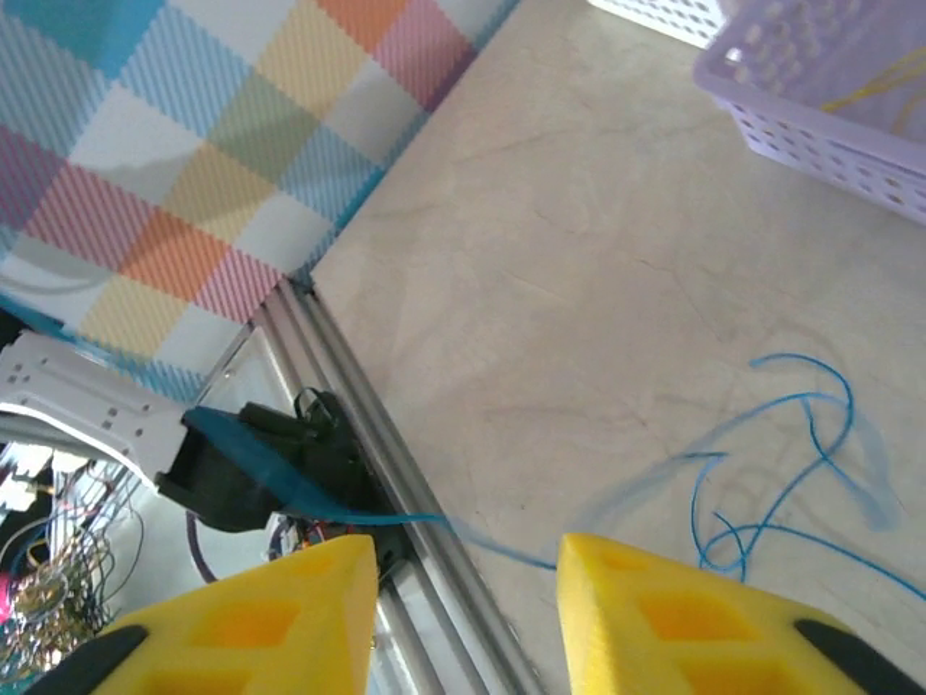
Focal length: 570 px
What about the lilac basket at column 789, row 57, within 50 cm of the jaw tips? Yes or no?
yes
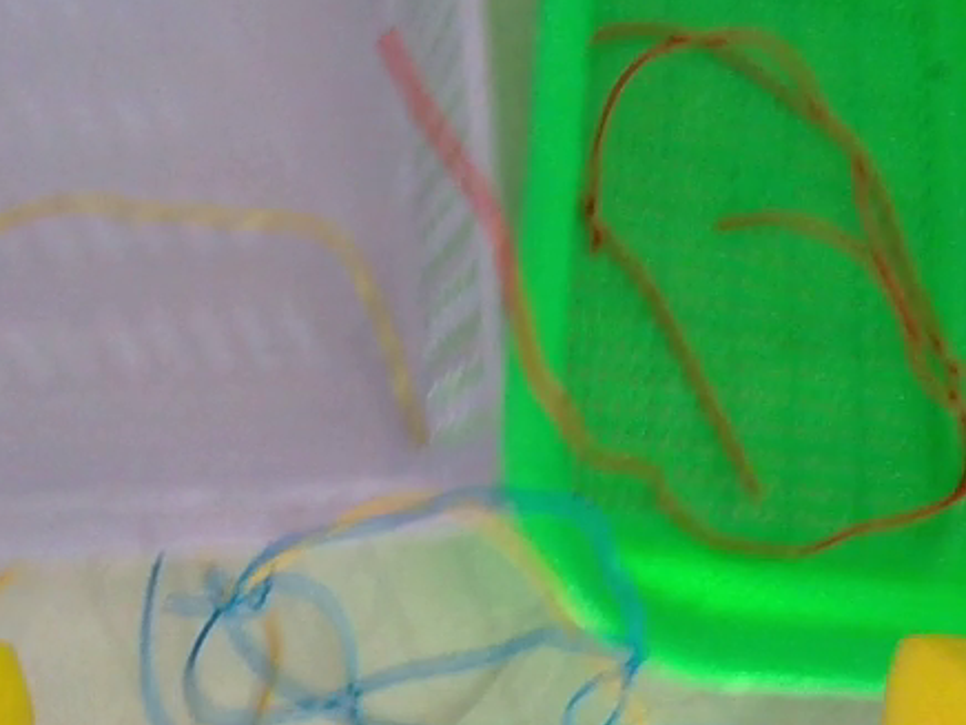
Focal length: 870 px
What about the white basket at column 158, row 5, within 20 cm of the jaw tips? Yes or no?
no
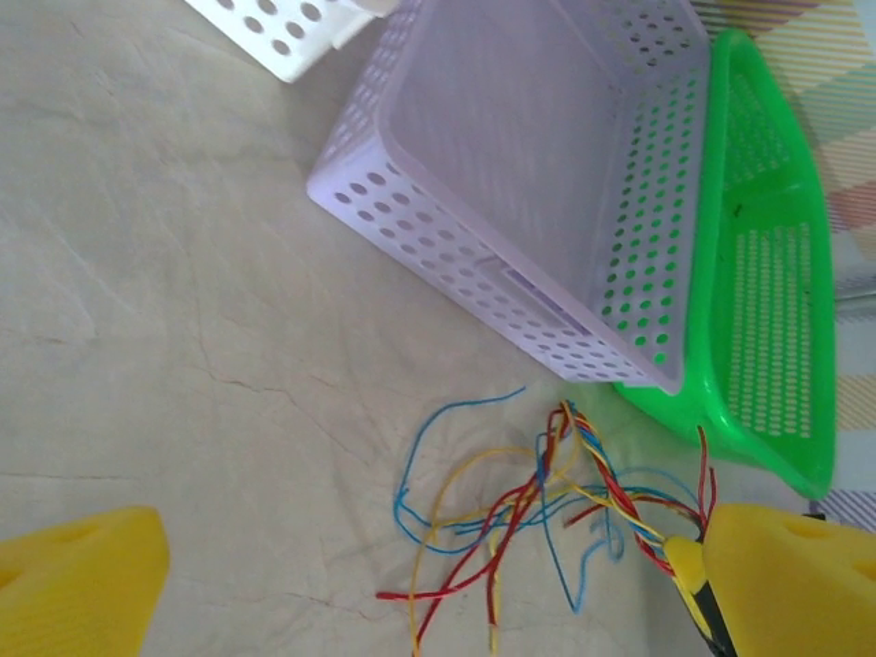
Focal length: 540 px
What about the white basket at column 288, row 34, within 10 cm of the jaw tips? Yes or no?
no
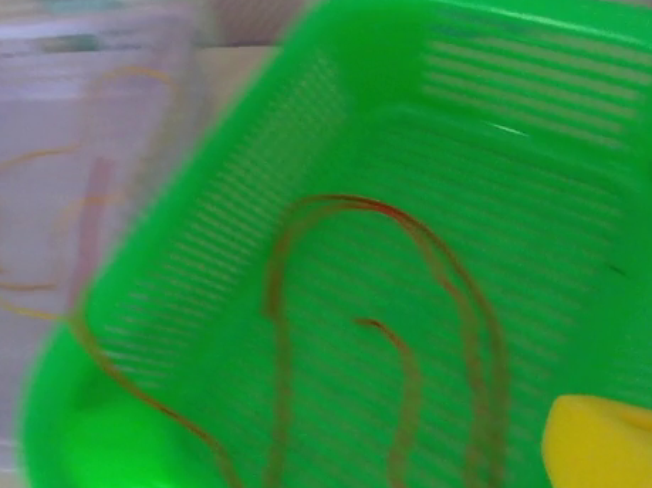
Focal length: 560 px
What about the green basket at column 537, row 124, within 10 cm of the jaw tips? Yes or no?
no
